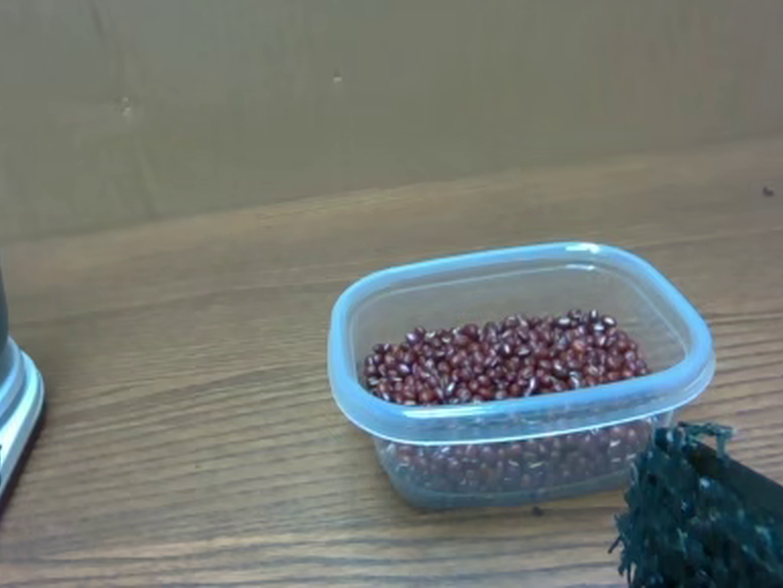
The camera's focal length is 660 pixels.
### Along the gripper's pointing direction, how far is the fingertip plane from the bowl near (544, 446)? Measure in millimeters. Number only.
130

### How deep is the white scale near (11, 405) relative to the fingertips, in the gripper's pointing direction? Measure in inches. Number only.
8.7

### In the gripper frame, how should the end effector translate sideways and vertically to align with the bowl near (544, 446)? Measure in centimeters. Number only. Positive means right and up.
[8.9, -12.1]

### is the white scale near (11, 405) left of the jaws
Yes.

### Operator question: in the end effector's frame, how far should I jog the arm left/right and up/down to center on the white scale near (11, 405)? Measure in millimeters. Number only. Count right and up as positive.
[-175, -179]

